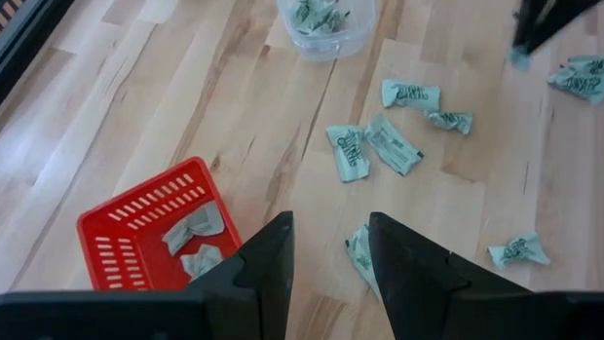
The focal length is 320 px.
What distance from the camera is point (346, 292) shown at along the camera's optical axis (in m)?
0.273

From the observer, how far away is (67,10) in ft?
1.339

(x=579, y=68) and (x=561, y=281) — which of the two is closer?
(x=561, y=281)

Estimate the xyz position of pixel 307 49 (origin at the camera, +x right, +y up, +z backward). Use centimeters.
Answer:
(0.6, 12.9, -33.6)

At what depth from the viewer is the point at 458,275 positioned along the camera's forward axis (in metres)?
0.063

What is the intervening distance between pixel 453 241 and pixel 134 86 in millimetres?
374

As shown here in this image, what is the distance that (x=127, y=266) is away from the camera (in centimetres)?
27.2

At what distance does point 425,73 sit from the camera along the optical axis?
1.115ft

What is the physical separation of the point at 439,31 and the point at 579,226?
240mm

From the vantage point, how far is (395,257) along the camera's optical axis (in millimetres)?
83

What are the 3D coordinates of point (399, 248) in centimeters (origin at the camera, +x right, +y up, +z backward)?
(2.5, -2.0, -7.9)

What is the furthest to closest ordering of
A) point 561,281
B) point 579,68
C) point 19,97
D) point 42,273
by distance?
point 19,97 → point 579,68 → point 42,273 → point 561,281

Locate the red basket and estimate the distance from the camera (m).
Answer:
(116, 235), 0.280 m

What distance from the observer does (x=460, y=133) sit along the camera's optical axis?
31.4 cm

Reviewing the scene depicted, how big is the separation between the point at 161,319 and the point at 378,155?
29.3cm

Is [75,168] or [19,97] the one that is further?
[19,97]

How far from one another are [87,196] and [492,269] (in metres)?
0.393

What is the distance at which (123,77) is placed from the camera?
36.7 centimetres
